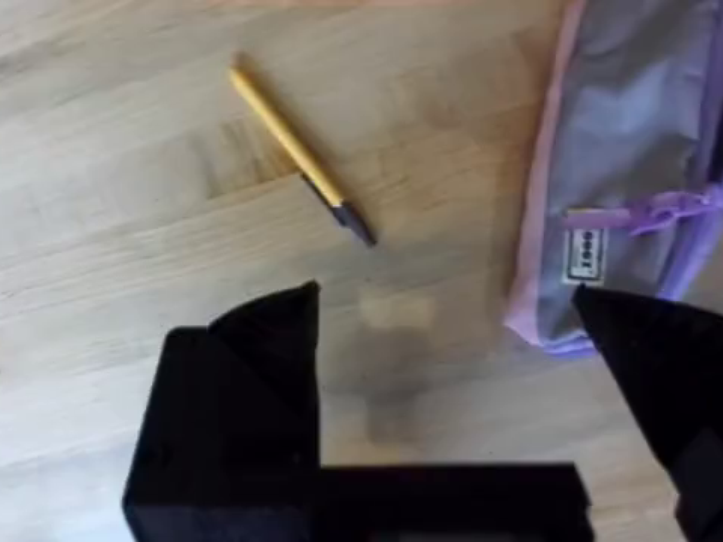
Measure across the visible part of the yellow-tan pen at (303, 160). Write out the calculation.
True span: about 14.8 cm
Endpoints: (231, 68), (370, 246)
Span in pixels = sqrt((370 - 231)^2 + (246 - 68)^2) = 226 px
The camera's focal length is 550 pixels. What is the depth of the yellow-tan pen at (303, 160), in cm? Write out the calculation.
Distance from the camera = focal length * true span / span in pixels = 550 * 14.8 / 226 = 36.0 cm
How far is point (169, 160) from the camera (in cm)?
37.0
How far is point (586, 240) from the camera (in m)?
0.289
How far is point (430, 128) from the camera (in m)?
0.353
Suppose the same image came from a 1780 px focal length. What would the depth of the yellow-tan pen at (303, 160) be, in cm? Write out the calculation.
Distance from the camera = focal length * true span / span in pixels = 1780 * 14.8 / 226 = 116.6 cm
